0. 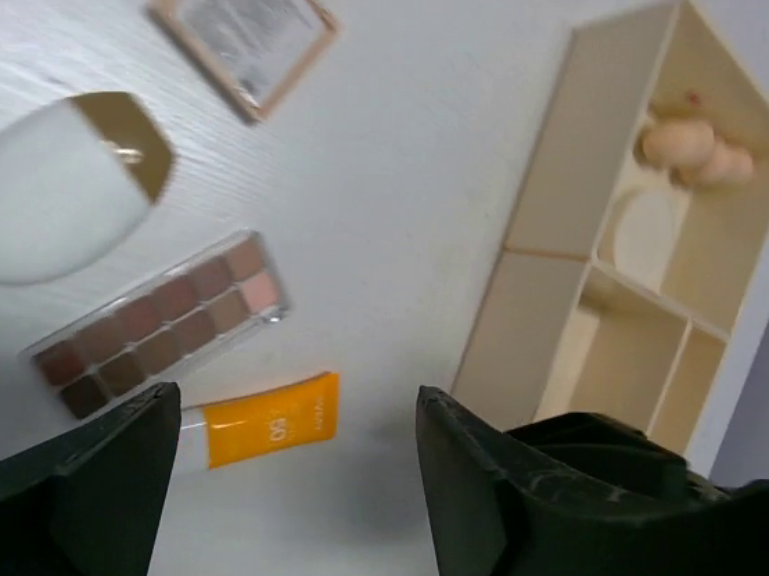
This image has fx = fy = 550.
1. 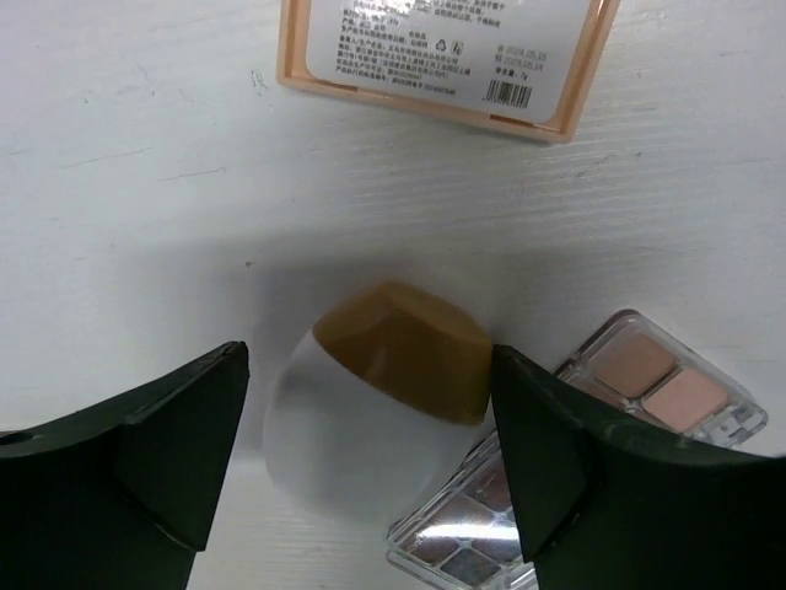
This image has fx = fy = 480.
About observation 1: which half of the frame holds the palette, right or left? Right.
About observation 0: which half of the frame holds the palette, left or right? Left.
